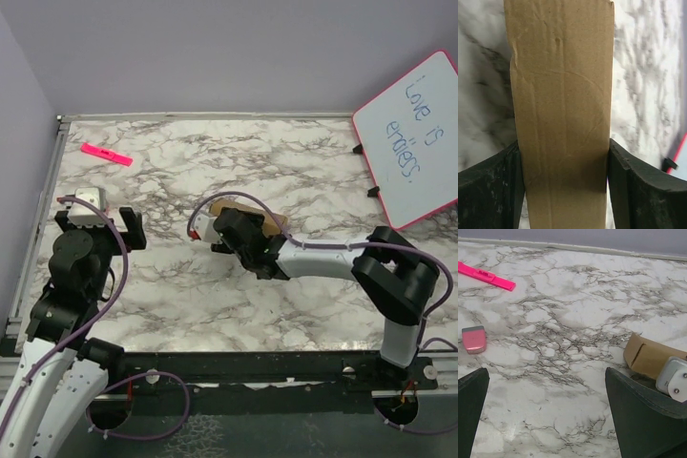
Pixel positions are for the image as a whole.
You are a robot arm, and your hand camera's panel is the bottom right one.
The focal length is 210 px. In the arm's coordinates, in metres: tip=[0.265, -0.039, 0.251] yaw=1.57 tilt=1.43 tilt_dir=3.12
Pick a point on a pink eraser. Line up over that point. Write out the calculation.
Pink eraser: pixel (474, 339)
Going straight down, the gripper lands at: (536, 431)
Gap right in the image ≈ -0.129 m
Gap up in the image ≈ 0.164 m
Image right, in the arm's axes = (cos(yaw), sin(yaw)) = (cos(1.57), sin(1.57)) = (0.001, 1.000)
Image up, in the arm's axes = (-sin(yaw), cos(yaw)) = (-1.000, 0.001)
Move = gap right × image right + gap up × image up = -0.129 × (0.001, 1.000) + 0.164 × (-1.000, 0.001) = (-0.164, -0.129) m
Target = tip + move = (0.265, -0.039) + (-0.164, -0.129) = (0.101, -0.168) m
Distance to move = √((-0.164)² + (-0.129)²) = 0.209 m
Lined up before the move (within 0.02 m)? 0.209 ≥ 0.02, so no
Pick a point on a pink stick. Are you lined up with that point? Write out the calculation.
Pink stick: pixel (484, 274)
Going straight down, the gripper lands at: (536, 431)
Gap right in the image ≈ -0.142 m
Gap up in the image ≈ 0.355 m
Image right, in the arm's axes = (cos(yaw), sin(yaw)) = (cos(1.57), sin(1.57)) = (0.001, 1.000)
Image up, in the arm's axes = (-sin(yaw), cos(yaw)) = (-1.000, 0.001)
Move = gap right × image right + gap up × image up = -0.142 × (0.001, 1.000) + 0.355 × (-1.000, 0.001) = (-0.355, -0.142) m
Target = tip + move = (0.265, -0.039) + (-0.355, -0.142) = (-0.090, -0.181) m
Distance to move = √((-0.355)² + (-0.142)²) = 0.382 m
Lined up (within 0.02 m)? 0.382 ≥ 0.02, so no
